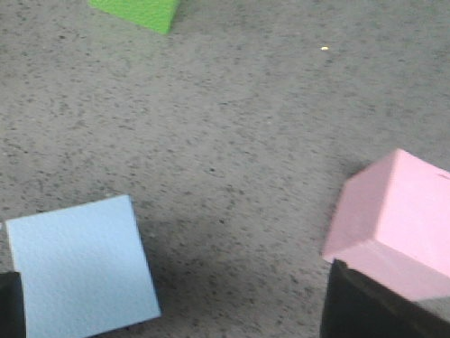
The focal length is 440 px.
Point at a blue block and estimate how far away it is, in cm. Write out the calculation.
Pixel: (79, 261)
Opposite edges: (67, 209), (94, 334)
Size in pixels = sqrt((94 - 67)**2 + (334 - 209)**2) = 128 px
Actual size ~ 5.9 cm
Distance from the camera = focal length * actual size / size in pixels = 440 * 5.9 / 128 = 20.3 cm
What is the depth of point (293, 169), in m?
0.309
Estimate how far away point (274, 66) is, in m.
0.336
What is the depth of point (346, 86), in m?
0.340
